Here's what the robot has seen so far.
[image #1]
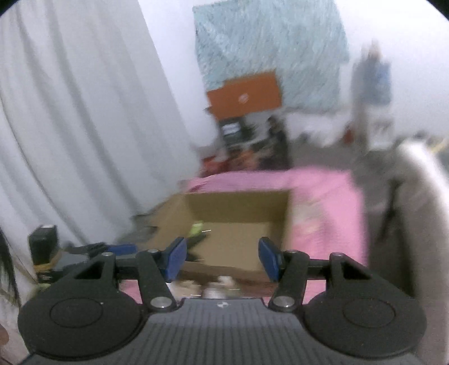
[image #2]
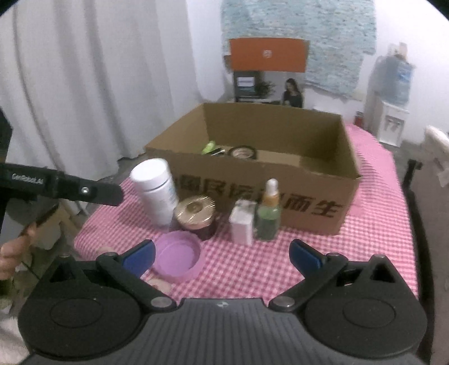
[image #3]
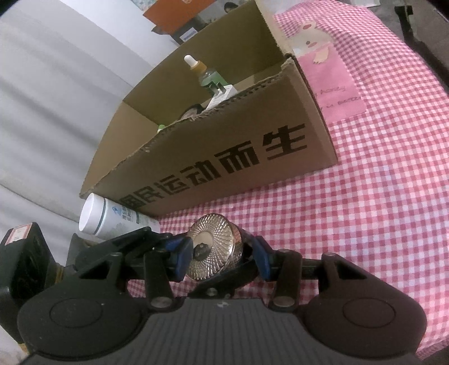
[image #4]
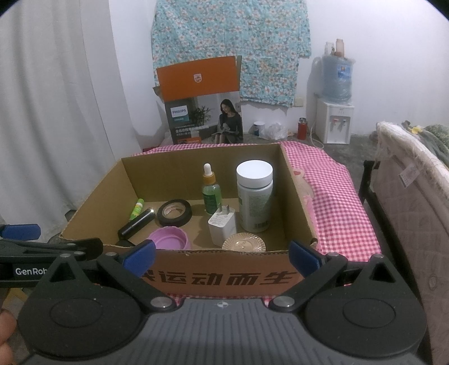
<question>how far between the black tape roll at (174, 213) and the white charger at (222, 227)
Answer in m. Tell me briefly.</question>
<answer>approx 0.13 m</answer>
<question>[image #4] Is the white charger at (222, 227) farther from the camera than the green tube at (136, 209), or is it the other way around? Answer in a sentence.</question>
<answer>The green tube sits farther back.</answer>
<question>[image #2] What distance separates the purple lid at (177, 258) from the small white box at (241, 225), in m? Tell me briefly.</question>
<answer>Best guess: 0.10 m.</answer>
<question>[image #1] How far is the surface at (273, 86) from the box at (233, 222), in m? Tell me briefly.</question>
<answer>Straight line: 0.84 m.</answer>
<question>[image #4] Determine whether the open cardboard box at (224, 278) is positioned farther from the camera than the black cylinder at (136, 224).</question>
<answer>No.</answer>
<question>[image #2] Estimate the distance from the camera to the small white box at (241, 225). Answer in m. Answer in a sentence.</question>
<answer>I'd say 0.27 m.</answer>
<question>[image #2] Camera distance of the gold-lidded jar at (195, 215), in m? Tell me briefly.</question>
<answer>Estimated at 0.29 m.</answer>
